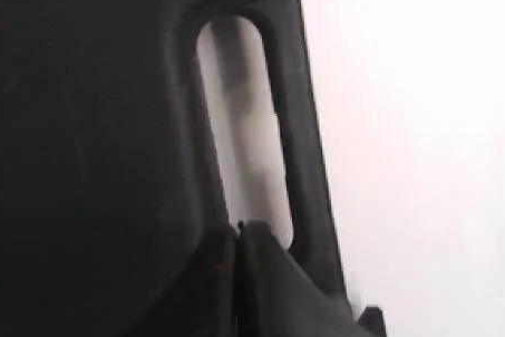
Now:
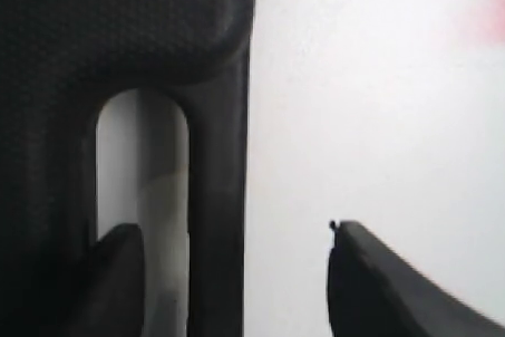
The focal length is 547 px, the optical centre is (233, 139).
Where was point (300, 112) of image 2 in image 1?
out of view
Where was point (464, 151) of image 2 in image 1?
out of view
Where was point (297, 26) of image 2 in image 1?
out of view
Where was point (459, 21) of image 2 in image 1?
out of view
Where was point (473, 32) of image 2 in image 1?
out of view
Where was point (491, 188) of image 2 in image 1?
out of view
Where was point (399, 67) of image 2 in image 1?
out of view
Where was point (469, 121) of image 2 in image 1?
out of view
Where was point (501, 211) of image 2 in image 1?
out of view
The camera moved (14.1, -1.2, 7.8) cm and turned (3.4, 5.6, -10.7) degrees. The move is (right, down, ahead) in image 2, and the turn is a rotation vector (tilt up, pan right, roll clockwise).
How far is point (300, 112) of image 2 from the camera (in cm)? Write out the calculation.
Same point in image 1: out of view, so can't triangulate
Estimated depth ≈ 16.1 cm
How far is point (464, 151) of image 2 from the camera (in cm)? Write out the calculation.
Same point in image 1: out of view, so can't triangulate
Estimated depth ≈ 16.9 cm
